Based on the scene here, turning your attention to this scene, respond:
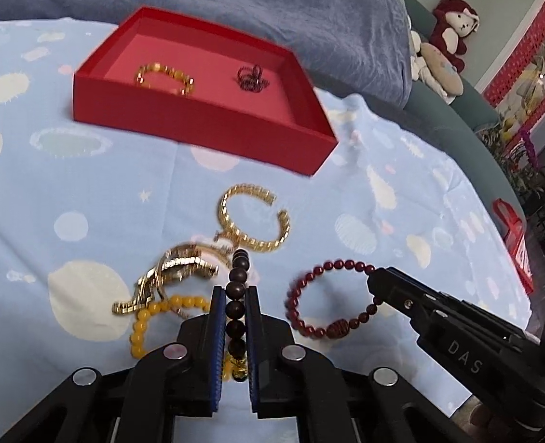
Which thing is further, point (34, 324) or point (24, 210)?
point (24, 210)

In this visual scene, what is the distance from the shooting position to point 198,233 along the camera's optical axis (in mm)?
206

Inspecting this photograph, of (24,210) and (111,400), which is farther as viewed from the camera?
(24,210)

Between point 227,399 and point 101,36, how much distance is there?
45.7 cm

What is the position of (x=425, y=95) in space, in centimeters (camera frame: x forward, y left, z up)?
(127.9, -80.2, 62.7)

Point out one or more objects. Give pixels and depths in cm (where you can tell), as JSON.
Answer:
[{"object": "red tray", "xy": [196, 123], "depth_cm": 23.4}, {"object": "dark chain", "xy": [253, 77]}, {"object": "gold watch-like bangle", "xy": [181, 267]}, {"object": "dark brown bead bracelet", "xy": [236, 289]}, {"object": "gold bracelet", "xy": [164, 77]}]

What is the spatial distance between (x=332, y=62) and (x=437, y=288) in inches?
37.41

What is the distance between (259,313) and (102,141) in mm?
201

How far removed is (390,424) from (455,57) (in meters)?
2.562

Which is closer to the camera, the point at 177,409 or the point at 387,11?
the point at 177,409

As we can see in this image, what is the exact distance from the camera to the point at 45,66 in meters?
0.230

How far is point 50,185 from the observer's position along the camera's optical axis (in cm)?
16.8

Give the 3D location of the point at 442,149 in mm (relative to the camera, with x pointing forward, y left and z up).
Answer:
(663, -445, 179)

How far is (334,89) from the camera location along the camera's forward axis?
1.724ft

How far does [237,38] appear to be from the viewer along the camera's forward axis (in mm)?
383

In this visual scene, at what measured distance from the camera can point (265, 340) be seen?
89mm

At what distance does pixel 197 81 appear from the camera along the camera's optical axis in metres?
0.327

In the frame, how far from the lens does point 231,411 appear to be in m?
0.143
